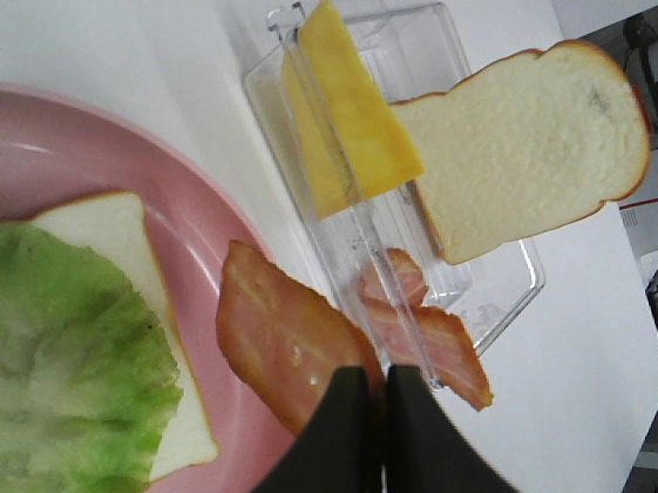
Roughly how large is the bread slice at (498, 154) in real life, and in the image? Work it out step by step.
Actual span ≈ 12.7 cm
Edge pixels: (416, 185), (637, 103)
Apparent span = √((637 − 416)² + (185 − 103)²) = 236 px
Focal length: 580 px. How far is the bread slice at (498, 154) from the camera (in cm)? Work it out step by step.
Distance = focal length × actual span / apparent span = 580 × 12.7 / 236 = 31.2 cm
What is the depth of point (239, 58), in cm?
29.0
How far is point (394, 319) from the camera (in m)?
0.284
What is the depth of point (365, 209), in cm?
26.4
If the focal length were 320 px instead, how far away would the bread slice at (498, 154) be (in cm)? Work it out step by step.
Distance = focal length × actual span / apparent span = 320 × 12.7 / 236 = 17.2 cm
